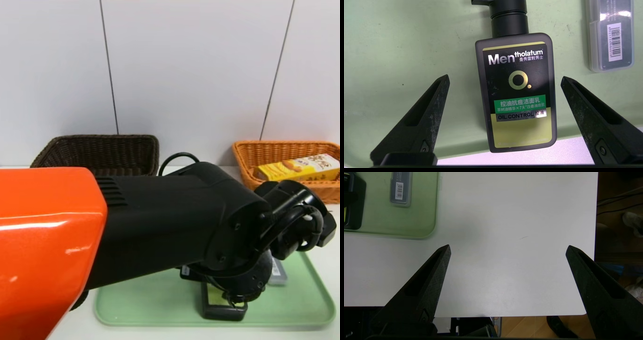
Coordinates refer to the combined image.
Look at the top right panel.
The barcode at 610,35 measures 13 millimeters across.
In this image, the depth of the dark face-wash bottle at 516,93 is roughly 125 millimeters.
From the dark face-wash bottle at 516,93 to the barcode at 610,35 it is 105 millimeters.
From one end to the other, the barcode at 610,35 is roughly 34 millimeters.
